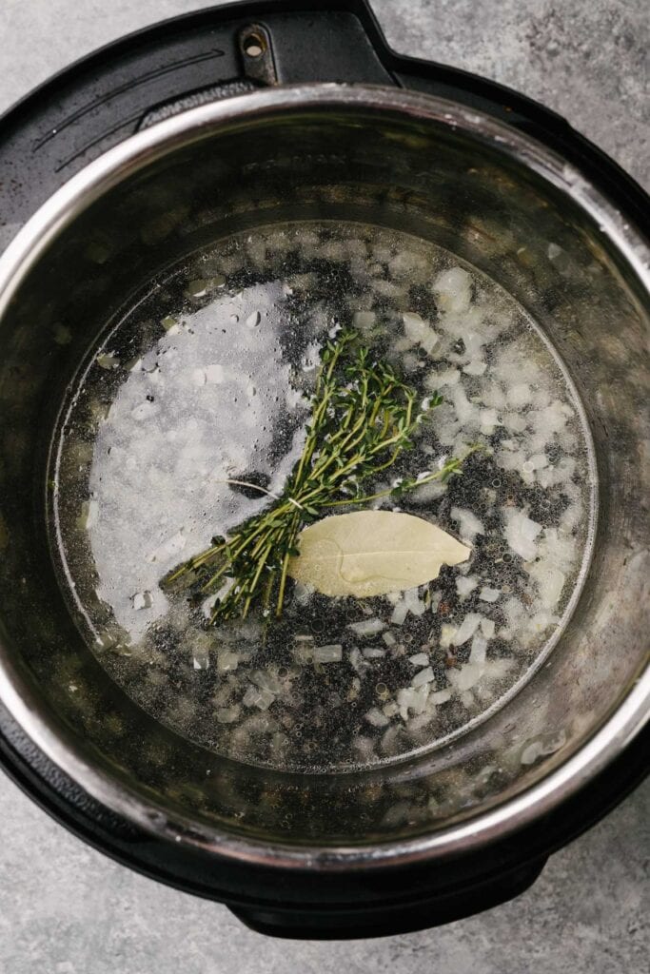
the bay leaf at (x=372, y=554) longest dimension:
6.9 cm.
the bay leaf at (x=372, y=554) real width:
3.3 cm.
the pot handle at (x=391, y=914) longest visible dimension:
10.3 cm.
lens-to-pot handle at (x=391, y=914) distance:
46.5 cm.
